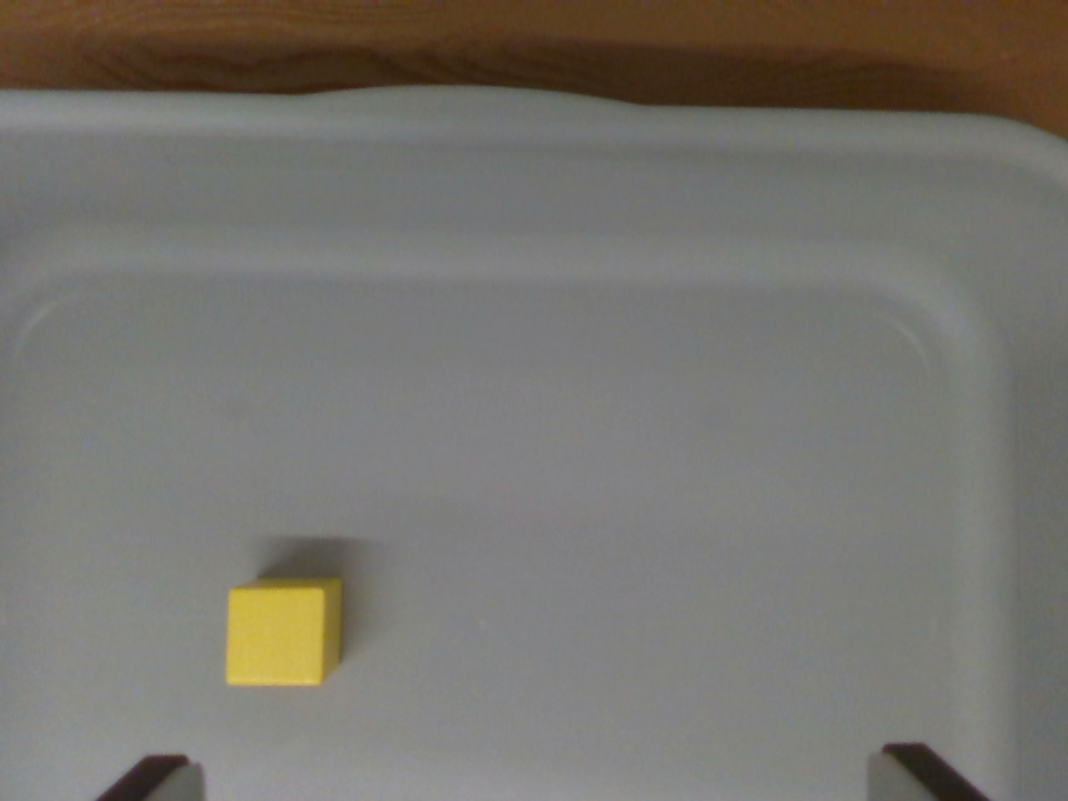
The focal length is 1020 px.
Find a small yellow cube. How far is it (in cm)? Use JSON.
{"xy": [284, 634], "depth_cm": 46.1}
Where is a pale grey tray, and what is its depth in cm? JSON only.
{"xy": [551, 184], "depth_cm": 51.4}
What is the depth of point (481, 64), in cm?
52.8
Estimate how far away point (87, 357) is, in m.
0.52
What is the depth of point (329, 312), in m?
0.52
